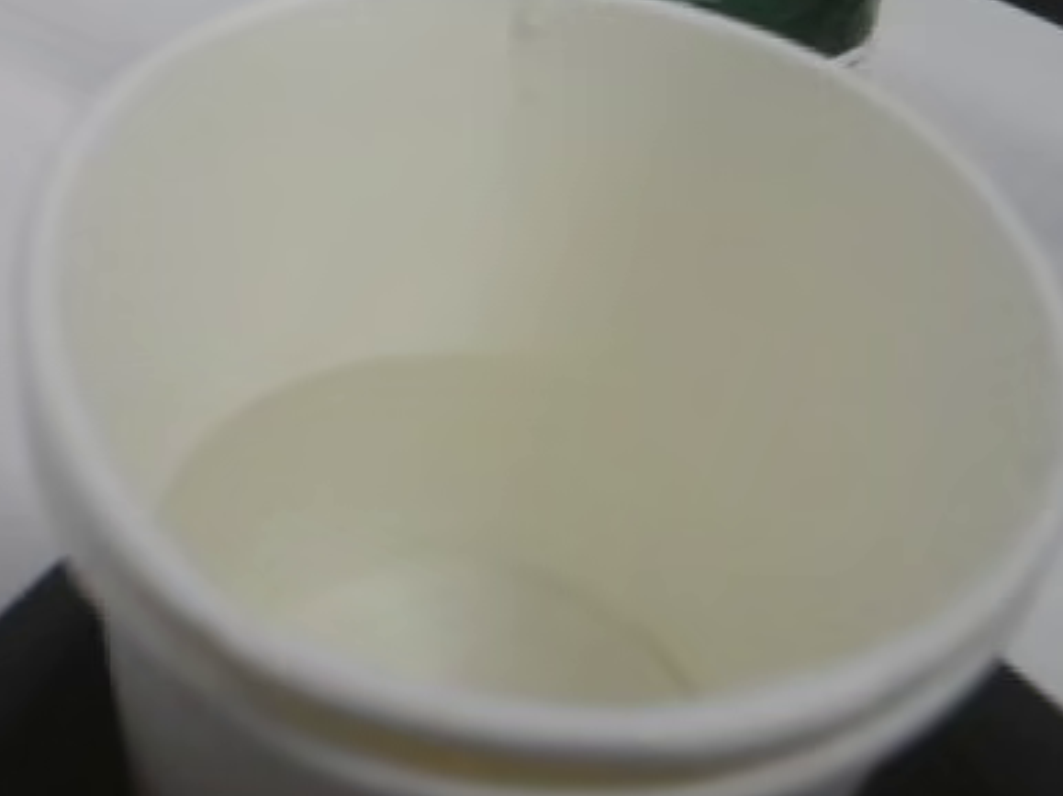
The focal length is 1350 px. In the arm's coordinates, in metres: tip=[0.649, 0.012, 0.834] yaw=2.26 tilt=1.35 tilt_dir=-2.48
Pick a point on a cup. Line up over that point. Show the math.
Cup: pixel (546, 458)
Spot straight below the gripper: below the image
Error right in the image ≈ 0.006 m
Error up in the image ≈ 0.020 m
Image right, in the arm's axes = (cos(yaw), sin(yaw)) = (cos(2.26), sin(2.26)) = (-0.636, 0.772)
Image up, in the arm's axes = (-sin(yaw), cos(yaw)) = (-0.772, -0.636)
Move = error right × image right + error up × image up = 0.006 × (-0.636, 0.772) + 0.020 × (-0.772, -0.636) = (-0.019, -0.008) m
New position = tip + move = (0.649, 0.012) + (-0.019, -0.008) = (0.630, 0.004) m
Length of the move = √((-0.019)² + (-0.008)²) = 0.021 m
Lined up before the move (within 0.02 m)? 0.021 ≥ 0.02, so no
